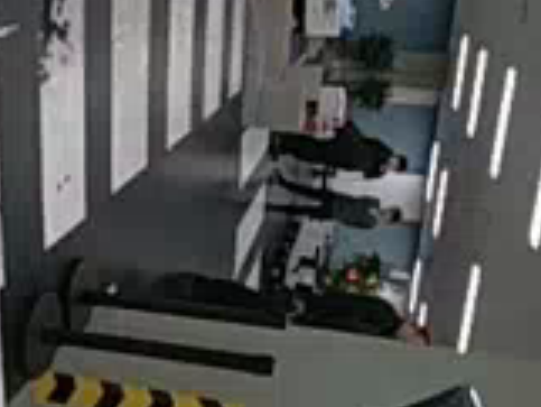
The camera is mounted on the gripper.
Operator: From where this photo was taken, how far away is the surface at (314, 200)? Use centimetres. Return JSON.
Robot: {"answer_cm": 1008.8}
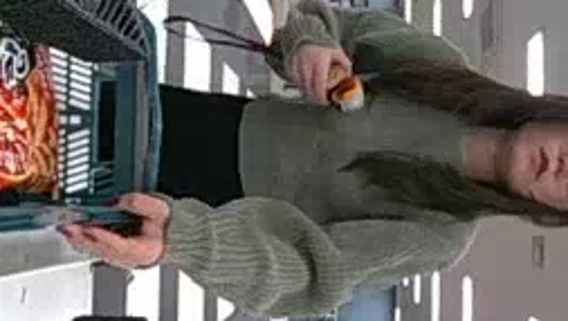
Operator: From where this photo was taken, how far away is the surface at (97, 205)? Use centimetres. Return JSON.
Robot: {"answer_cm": 50.7}
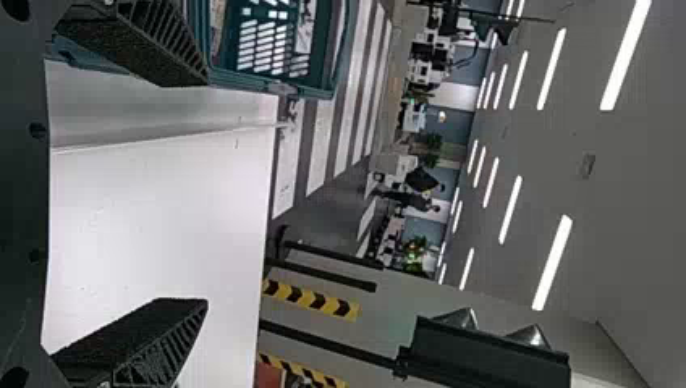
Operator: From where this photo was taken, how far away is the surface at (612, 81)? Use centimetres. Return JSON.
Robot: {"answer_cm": 352.1}
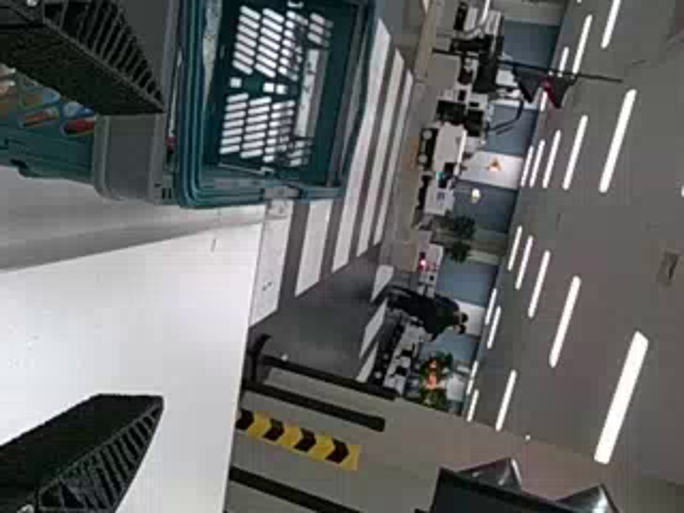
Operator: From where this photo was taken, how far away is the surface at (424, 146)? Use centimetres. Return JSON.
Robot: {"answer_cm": 749.4}
